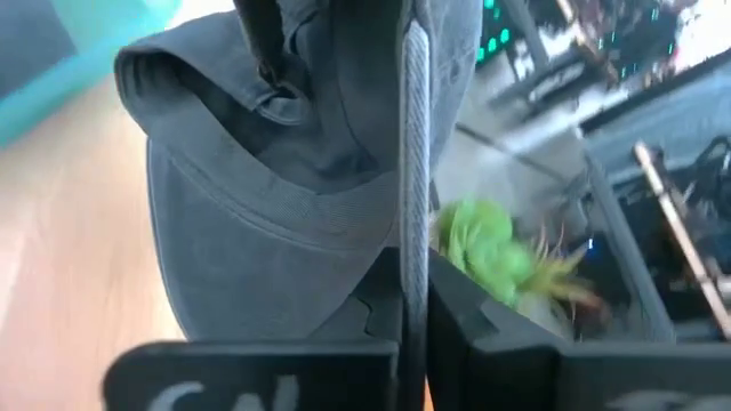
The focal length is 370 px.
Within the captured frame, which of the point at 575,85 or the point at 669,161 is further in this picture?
the point at 575,85

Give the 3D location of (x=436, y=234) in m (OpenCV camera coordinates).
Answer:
(0.060, 0.027, 0.310)

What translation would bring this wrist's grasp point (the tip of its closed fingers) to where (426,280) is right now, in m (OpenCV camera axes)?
(0.003, -0.002, -0.030)

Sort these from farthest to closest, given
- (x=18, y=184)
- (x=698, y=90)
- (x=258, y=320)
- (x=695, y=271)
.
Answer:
1. (x=698, y=90)
2. (x=695, y=271)
3. (x=18, y=184)
4. (x=258, y=320)

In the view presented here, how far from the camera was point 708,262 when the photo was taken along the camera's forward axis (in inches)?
92.72

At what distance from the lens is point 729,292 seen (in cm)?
229.0

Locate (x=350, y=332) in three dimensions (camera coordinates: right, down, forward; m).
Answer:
(-0.002, 0.021, 0.060)

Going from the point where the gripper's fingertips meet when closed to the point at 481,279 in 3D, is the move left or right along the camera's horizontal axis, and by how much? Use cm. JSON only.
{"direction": "right", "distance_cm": 8.0}

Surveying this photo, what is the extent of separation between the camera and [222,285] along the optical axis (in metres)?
0.150

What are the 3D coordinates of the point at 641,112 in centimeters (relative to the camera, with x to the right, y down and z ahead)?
(288.8, -93.9, 382.6)

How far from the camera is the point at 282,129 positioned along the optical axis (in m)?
0.163

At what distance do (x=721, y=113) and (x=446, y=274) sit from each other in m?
4.781

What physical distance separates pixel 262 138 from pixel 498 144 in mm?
3081

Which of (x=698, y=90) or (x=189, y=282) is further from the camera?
(x=698, y=90)

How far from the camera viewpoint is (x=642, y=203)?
2.485m

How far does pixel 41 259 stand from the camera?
23.7cm

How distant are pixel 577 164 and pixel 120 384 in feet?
15.589

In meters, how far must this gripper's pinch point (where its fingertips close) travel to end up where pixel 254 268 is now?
0.068

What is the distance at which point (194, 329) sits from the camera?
149 mm

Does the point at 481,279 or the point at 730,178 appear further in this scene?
the point at 730,178

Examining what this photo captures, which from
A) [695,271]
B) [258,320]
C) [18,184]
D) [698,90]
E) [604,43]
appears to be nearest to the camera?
[258,320]

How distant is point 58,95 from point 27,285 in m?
0.143

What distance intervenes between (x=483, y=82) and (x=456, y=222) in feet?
10.838

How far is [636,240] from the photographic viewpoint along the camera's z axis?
2.517 meters

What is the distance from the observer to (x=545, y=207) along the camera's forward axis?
10.357 feet

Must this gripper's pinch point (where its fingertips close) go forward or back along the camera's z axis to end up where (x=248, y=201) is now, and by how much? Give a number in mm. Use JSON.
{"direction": "forward", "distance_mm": 47}

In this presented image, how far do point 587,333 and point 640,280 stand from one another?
1.808 ft
